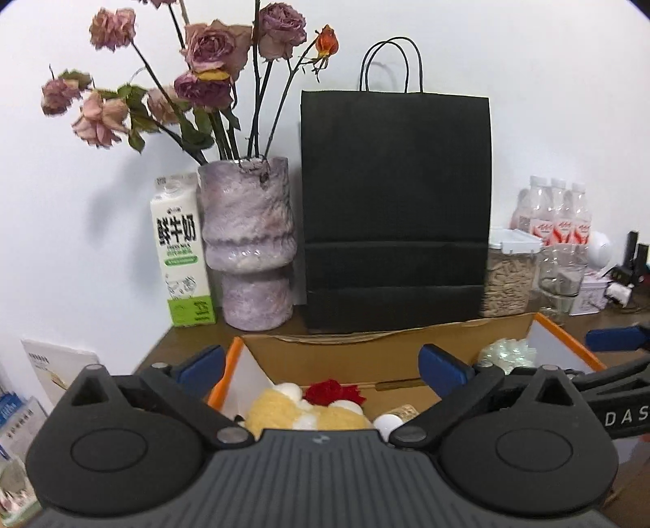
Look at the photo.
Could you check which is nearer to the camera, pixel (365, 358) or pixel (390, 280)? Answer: Between pixel (390, 280) and pixel (365, 358), the nearer to the camera turns out to be pixel (365, 358).
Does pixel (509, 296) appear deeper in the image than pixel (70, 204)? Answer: nope
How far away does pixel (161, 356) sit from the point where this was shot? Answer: The distance between the lens and pixel (161, 356) is 36.5 centimetres.
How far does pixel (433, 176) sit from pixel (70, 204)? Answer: The estimated distance from pixel (433, 176) to pixel (70, 204) is 70.9 centimetres.
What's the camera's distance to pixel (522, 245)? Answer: The range from the camera to pixel (522, 245) is 37.8 centimetres.
